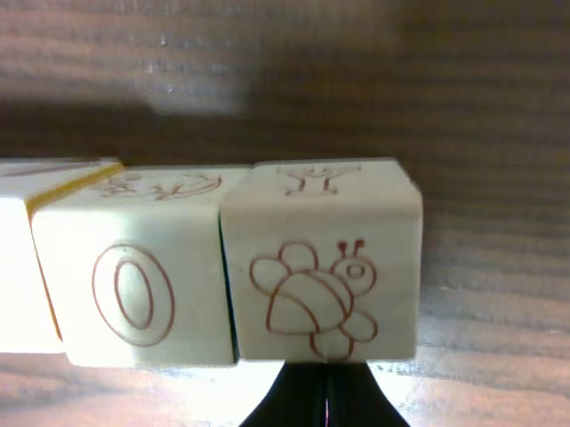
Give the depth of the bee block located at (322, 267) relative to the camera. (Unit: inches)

2.3 inches

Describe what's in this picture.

A row of white cubes with reddish-brown line drawings sits on a dark wood-grain surface, with a black gripper tip at the bottom edge.

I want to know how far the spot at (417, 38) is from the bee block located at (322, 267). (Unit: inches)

2.0 inches

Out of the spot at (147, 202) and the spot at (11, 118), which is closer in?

the spot at (147, 202)

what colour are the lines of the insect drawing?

Reddish brown

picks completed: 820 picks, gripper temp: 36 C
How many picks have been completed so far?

820 picks have been completed.

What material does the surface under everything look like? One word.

Wood

